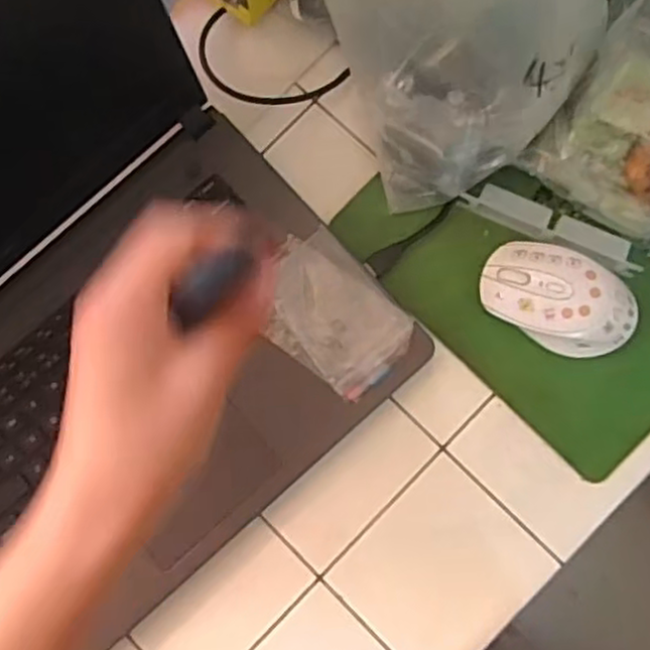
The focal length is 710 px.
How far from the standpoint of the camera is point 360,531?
49.2cm

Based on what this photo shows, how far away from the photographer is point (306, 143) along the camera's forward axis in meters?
0.52

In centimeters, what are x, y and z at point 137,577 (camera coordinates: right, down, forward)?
(-12.5, 16.7, 47.6)

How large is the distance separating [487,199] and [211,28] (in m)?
0.24

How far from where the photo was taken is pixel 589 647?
110.9 centimetres

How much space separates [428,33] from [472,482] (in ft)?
0.96

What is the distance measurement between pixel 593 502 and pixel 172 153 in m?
0.37

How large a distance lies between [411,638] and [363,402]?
156 millimetres

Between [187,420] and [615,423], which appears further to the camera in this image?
[615,423]

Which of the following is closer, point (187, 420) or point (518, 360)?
point (187, 420)

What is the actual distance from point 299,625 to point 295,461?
11.1 centimetres

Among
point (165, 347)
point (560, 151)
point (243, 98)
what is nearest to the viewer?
point (165, 347)

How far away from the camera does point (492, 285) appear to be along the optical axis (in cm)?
48.4

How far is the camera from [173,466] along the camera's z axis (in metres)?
0.24

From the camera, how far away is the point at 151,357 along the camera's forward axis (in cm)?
24.4

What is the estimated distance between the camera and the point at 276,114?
520 mm

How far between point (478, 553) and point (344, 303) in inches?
7.39

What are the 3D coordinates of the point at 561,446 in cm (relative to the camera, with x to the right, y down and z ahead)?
(15.8, 8.1, 49.0)

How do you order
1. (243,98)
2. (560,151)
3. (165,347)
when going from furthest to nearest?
(243,98)
(560,151)
(165,347)

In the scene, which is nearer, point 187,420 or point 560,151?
point 187,420

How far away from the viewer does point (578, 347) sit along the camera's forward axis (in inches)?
18.96

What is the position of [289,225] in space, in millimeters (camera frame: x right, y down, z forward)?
(-25, -70, 494)

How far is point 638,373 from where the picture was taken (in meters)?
0.49
